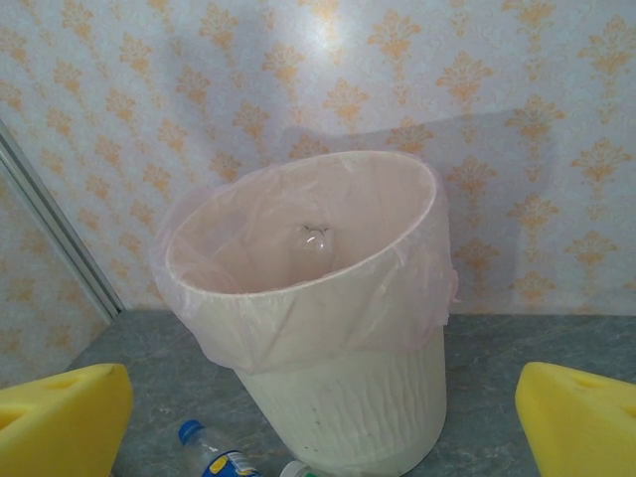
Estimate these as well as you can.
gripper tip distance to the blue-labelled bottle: 17 in
